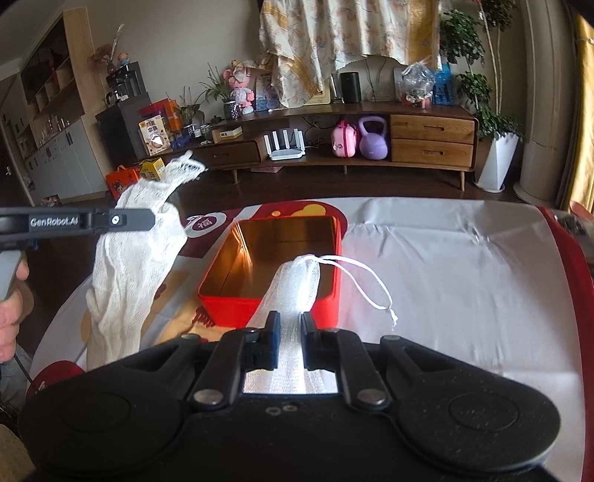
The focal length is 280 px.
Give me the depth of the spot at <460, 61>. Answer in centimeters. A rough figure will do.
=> 108 centimeters
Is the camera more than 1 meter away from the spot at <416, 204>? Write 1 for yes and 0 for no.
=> 0
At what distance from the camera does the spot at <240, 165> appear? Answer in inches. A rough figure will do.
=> 71 inches
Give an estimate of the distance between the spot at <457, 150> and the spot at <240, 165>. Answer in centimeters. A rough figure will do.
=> 138 centimeters
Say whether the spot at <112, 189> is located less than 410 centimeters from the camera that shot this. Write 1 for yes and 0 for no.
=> 1
